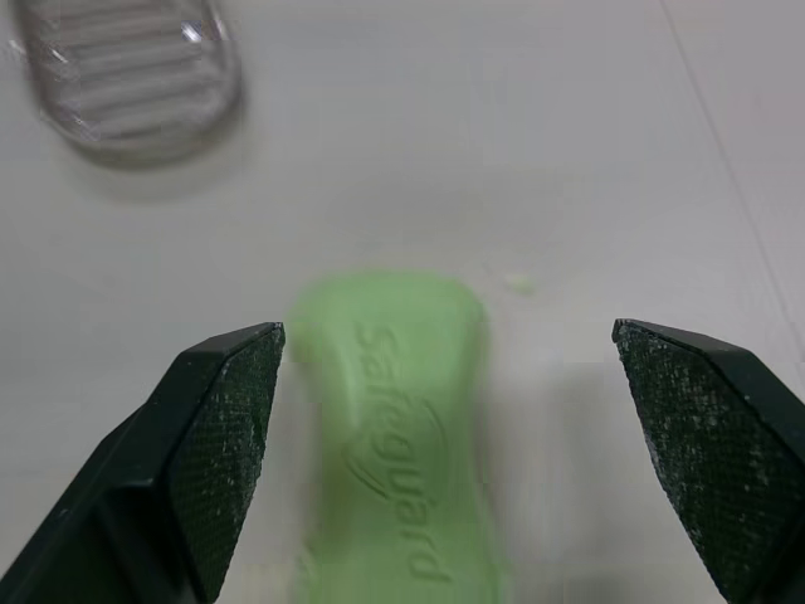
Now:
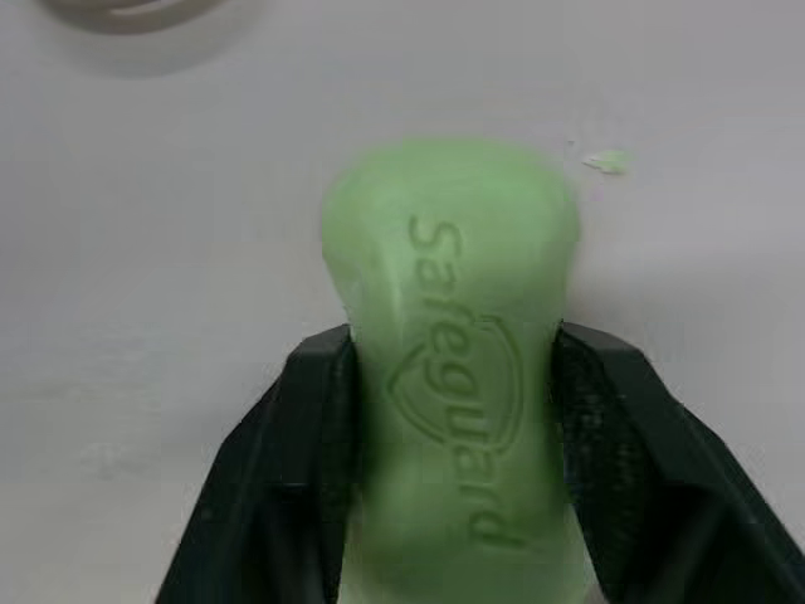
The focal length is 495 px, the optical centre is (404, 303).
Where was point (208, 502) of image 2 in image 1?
on the gripper
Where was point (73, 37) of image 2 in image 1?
[92, 168]
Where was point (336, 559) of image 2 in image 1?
on the gripper
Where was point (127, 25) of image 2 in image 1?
[138, 161]
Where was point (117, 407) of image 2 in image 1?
hidden
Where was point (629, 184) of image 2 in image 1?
[541, 304]
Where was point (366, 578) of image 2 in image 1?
out of view
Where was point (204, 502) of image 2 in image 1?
on the gripper
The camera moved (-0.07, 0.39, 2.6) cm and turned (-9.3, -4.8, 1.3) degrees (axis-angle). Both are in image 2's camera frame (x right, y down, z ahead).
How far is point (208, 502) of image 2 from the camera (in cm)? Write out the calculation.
Same point in image 1: it moves with the camera, so can't triangulate
Depth by eye ≈ 6.0 cm
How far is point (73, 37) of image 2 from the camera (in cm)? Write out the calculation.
Same point in image 1: (92, 168)
Lens distortion: small
With the camera's turn undone = (92, 168) rotated by (9.3, 4.8, -1.3) degrees = (128, 93)
Shift in y = 93 − 37 = 56 px
Pixels from centre = 93 − 303 = -210 px
Depth = (focal length × move down − pixels from centre × move ahead) / shift = (495 × 0.39 − (-210) × 2.6) / 56 = (193.05 − (-546)) / 56 = 739.05 / 56 = 13.2 cm
